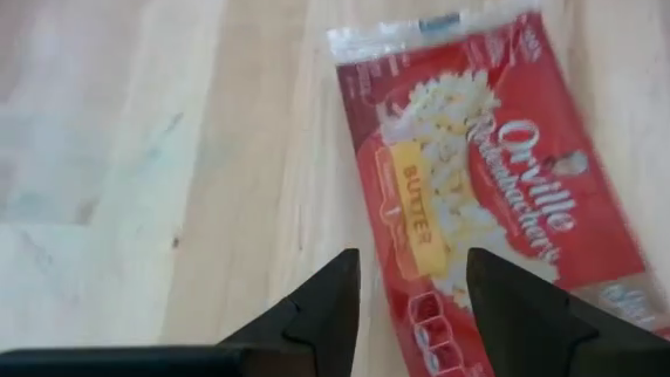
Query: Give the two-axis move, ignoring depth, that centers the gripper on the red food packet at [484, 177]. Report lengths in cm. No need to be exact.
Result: right by 4 cm, up by 0 cm
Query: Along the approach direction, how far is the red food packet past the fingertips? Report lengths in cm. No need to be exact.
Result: about 7 cm
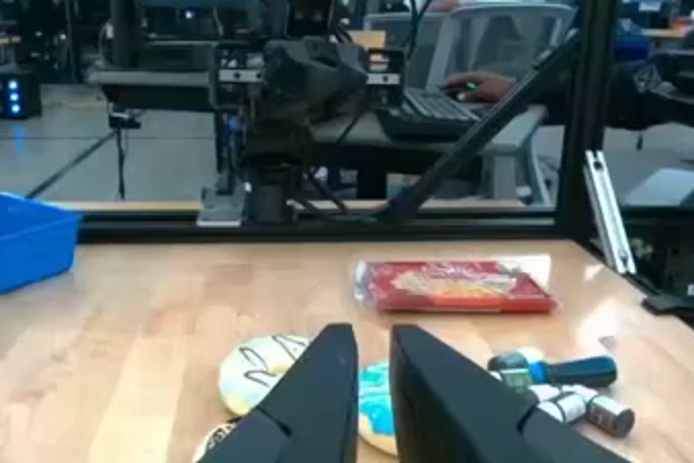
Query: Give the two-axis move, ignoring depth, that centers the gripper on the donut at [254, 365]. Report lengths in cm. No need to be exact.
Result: left by 5 cm, down by 19 cm
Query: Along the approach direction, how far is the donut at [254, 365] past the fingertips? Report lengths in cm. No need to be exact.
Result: about 30 cm
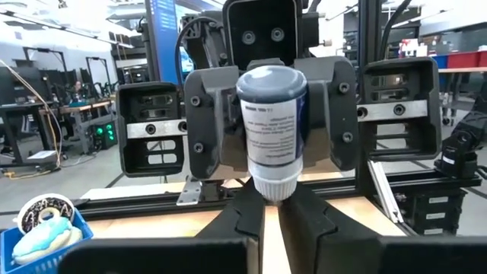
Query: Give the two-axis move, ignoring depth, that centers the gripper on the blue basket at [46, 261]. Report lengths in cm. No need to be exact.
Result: left by 31 cm, down by 24 cm
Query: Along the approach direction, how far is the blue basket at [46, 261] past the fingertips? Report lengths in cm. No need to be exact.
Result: about 18 cm
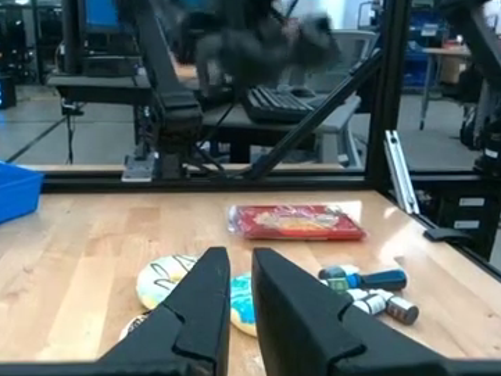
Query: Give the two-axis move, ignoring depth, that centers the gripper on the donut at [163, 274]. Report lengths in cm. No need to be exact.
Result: left by 5 cm, down by 19 cm
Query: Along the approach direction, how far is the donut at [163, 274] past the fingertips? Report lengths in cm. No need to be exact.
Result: about 30 cm
